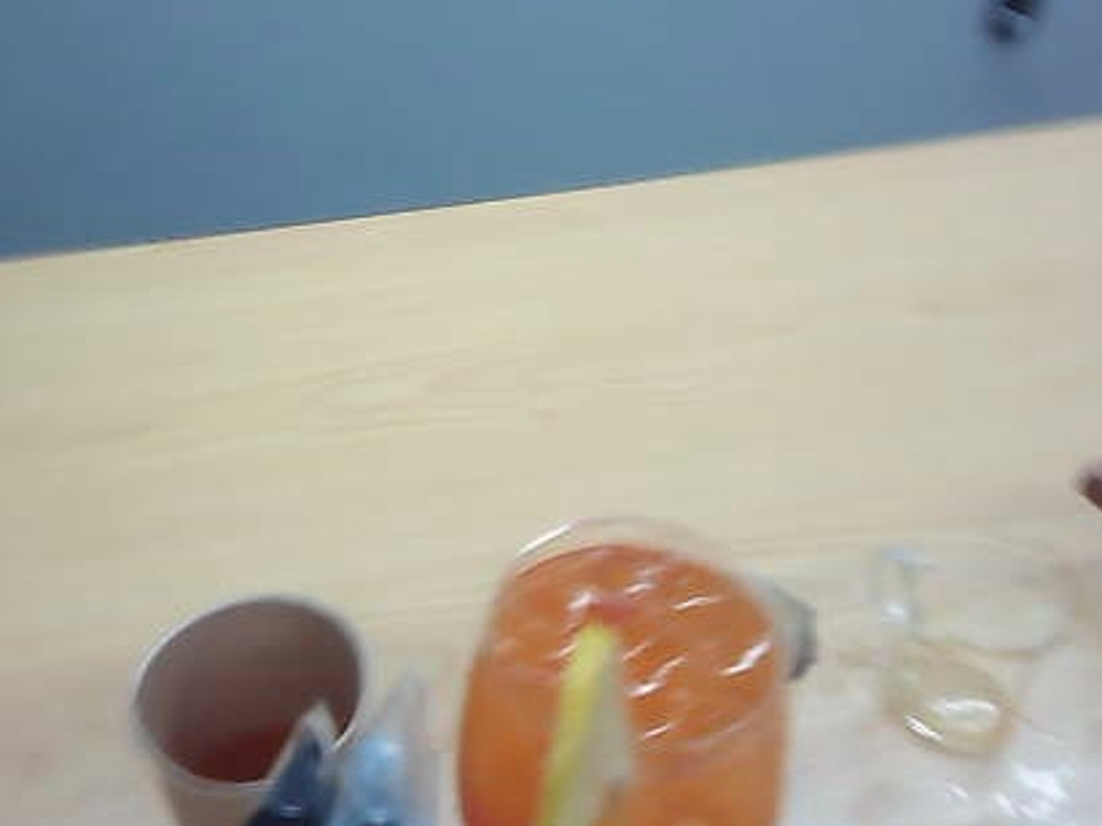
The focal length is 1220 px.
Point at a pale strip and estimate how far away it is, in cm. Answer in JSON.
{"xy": [581, 773], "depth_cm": 24.1}
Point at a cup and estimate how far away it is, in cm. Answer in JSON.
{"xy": [229, 690], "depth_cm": 42.1}
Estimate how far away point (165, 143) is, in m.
1.825
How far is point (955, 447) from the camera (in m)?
0.628
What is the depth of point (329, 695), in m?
0.417
